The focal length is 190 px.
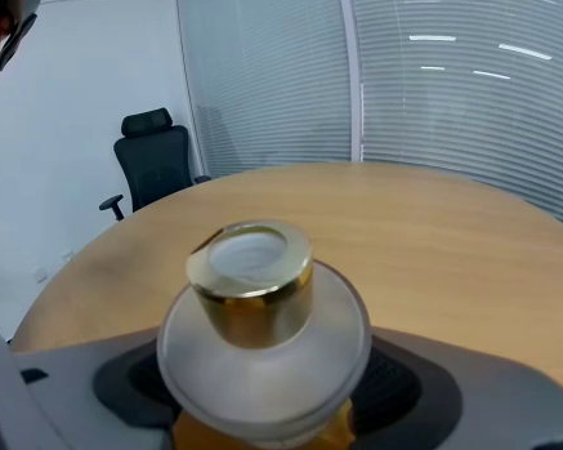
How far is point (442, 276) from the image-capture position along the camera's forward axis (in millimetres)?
153

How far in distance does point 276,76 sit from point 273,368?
1.004 m

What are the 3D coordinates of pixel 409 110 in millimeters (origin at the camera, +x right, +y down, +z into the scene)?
(446, -394, 557)

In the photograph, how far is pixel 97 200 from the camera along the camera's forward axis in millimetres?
994

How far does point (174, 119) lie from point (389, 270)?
65.36 inches

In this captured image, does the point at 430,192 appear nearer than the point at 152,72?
Yes

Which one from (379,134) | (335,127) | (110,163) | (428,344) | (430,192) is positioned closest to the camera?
(428,344)

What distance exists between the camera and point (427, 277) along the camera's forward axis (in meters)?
0.155

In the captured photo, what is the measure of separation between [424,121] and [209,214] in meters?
0.737

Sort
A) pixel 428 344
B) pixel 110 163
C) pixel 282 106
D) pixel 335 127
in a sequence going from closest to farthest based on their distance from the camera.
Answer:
pixel 428 344, pixel 335 127, pixel 282 106, pixel 110 163

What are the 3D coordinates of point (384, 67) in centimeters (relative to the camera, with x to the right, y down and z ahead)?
(36.8, -54.5, 53.3)

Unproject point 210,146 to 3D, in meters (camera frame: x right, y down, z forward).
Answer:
(-0.472, -0.535, 1.206)

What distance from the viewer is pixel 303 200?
13.88 inches

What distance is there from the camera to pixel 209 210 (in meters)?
0.343

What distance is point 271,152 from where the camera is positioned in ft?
3.169

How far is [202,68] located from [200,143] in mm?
499

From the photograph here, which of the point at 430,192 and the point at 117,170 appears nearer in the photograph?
the point at 430,192

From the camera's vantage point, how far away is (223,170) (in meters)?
1.239

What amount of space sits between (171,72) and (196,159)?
0.685m

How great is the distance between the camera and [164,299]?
0.489 feet

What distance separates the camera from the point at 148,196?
1.157 m

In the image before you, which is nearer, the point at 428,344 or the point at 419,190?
the point at 428,344

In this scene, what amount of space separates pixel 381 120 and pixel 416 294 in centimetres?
70.3
